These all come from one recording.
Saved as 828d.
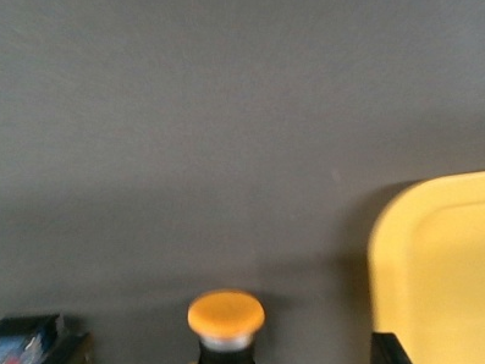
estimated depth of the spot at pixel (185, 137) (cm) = 24.4
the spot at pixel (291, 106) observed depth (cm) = 23.9
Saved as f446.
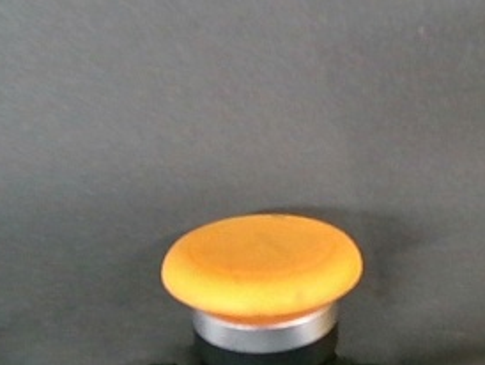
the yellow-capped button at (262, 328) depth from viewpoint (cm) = 13.3
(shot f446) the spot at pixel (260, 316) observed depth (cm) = 13.1
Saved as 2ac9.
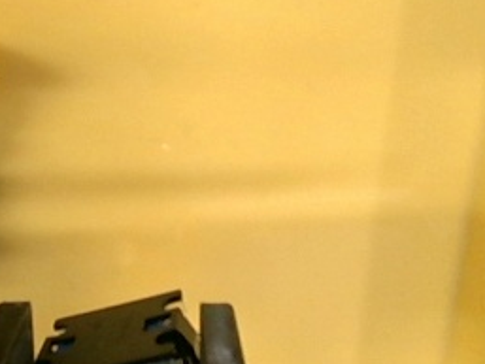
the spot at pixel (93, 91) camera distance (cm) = 20.2
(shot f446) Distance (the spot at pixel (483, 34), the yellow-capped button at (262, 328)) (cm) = 7.9
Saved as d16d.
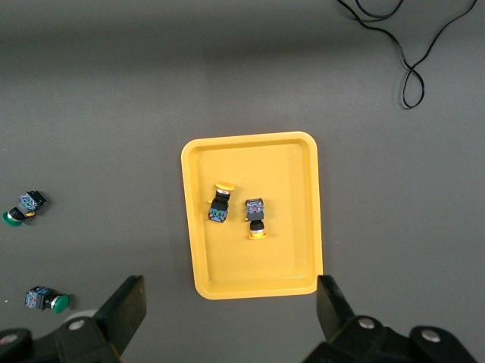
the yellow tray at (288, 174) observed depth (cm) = 60.0
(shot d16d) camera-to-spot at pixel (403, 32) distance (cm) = 55.9
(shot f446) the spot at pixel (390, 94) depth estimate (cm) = 15.1
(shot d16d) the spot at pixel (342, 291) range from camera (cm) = 62.9
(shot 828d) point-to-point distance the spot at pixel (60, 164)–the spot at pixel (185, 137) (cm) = 6.7
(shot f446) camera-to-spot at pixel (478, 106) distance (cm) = 14.9
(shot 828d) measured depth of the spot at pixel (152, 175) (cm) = 24.8
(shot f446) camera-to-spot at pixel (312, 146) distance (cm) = 15.4
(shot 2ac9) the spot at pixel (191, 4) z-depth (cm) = 19.6
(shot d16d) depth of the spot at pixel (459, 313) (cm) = 62.4
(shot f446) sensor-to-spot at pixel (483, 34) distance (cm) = 14.6
